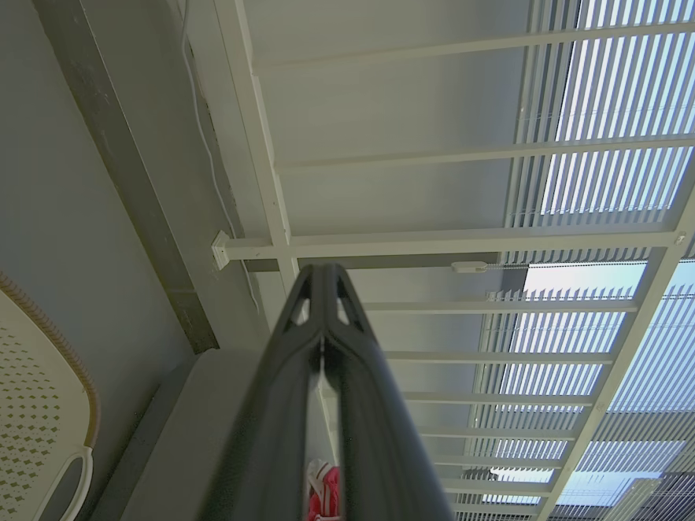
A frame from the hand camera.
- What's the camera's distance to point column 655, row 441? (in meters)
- It's about 1.458 meters away.
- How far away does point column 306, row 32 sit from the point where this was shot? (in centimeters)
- I'd estimate 83.2 centimeters.
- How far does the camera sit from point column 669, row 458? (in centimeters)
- Approximately 151.7 centimeters.
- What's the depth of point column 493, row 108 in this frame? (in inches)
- Maybe 36.2 inches.
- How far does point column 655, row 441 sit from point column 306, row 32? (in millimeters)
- About 1791 millimeters, straight-line.
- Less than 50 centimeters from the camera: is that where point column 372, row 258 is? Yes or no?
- No.
